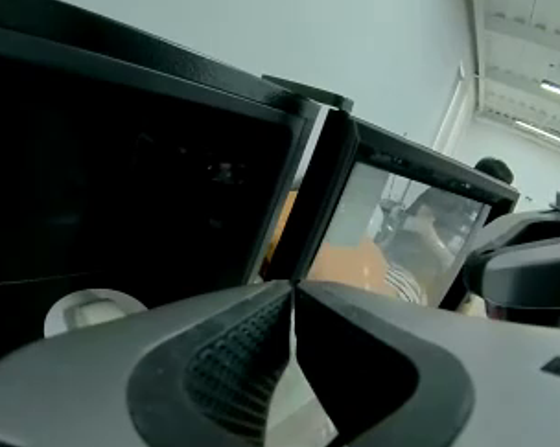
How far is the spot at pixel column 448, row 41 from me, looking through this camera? ~1.910 metres
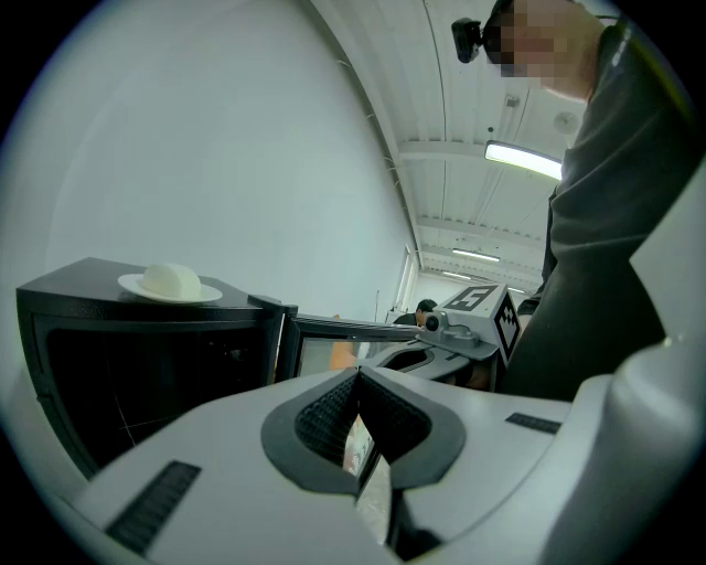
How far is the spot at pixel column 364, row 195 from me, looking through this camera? ~1.546 metres
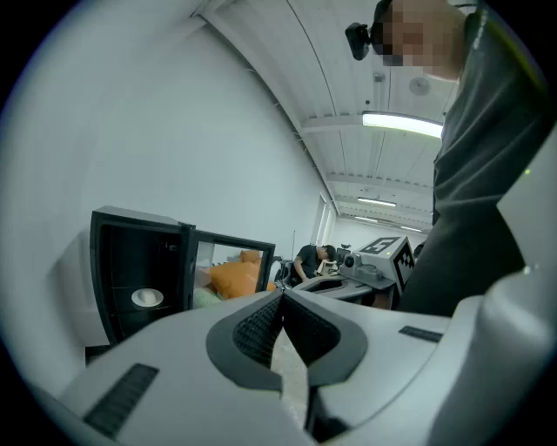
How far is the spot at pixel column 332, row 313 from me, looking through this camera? ~0.062 metres
